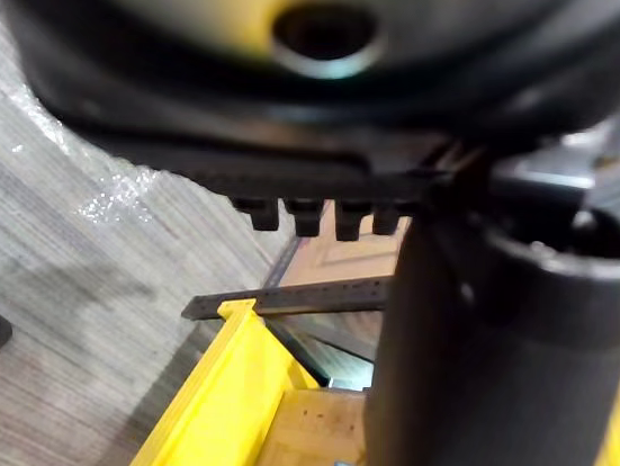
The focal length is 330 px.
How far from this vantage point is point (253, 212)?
10.7cm

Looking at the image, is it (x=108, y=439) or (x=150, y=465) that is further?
(x=108, y=439)

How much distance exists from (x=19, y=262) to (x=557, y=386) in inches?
29.88

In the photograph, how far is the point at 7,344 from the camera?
55.9cm

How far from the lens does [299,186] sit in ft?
0.22

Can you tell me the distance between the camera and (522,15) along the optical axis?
0.139 ft

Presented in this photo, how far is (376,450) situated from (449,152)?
0.06m

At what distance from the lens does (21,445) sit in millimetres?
537

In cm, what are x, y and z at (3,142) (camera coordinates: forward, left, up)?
(61.2, 51.5, 15.1)

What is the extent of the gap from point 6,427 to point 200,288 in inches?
16.05

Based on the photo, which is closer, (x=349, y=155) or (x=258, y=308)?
(x=349, y=155)

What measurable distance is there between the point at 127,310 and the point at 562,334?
78.8 cm

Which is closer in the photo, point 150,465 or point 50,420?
point 150,465

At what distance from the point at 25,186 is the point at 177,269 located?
30.6 cm

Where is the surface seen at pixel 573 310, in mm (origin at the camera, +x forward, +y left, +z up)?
(40, -33, -10)

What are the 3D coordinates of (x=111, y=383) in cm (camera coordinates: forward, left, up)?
(65.3, 37.9, -29.0)

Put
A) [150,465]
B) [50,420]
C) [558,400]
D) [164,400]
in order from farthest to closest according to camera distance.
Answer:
[164,400] → [50,420] → [150,465] → [558,400]

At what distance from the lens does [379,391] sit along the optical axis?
0.06 m

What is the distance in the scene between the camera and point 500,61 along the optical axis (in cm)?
4.6

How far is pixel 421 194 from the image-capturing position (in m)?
0.06

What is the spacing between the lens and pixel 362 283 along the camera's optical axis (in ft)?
1.59

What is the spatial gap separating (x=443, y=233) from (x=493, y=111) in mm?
19

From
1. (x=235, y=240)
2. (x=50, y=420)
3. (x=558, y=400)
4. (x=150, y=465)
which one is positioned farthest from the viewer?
(x=235, y=240)
